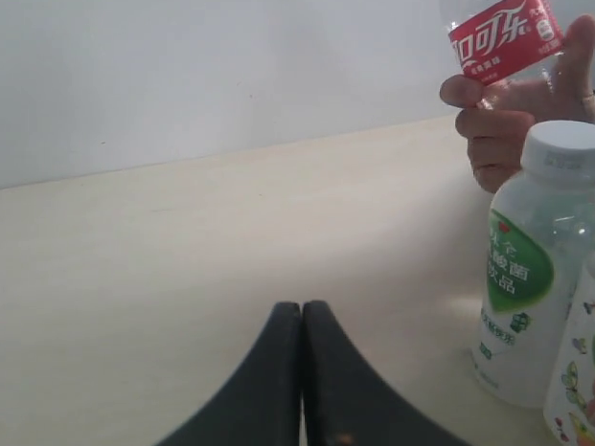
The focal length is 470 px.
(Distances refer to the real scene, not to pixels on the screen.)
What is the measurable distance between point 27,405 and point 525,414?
0.339m

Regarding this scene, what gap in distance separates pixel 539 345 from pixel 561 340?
23 mm

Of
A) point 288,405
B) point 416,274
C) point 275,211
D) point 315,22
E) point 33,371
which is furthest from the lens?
point 315,22

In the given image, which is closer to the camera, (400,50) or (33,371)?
(33,371)

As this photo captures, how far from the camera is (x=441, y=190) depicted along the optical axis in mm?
551

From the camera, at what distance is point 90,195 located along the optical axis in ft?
2.010

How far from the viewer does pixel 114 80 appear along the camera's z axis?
60.5 cm

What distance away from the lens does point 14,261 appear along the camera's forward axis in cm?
49.7

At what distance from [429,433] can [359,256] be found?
0.396 m

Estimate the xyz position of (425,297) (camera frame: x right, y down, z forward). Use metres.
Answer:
(0.109, 0.063, 0.406)

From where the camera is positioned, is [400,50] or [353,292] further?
[400,50]

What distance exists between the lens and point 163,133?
0.659 meters

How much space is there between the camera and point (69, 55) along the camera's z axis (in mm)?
576

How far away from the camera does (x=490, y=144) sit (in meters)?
0.309

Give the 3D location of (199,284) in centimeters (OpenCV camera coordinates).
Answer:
(-9.1, 5.7, 44.3)

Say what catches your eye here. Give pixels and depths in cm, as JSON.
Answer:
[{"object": "floral-label bottle", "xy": [584, 378], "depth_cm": 23.9}, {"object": "green-white bottle", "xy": [537, 272], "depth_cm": 24.9}, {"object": "red-label bottle", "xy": [503, 33], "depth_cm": 26.9}]

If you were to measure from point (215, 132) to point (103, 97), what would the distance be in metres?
0.151

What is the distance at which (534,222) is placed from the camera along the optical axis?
0.241m
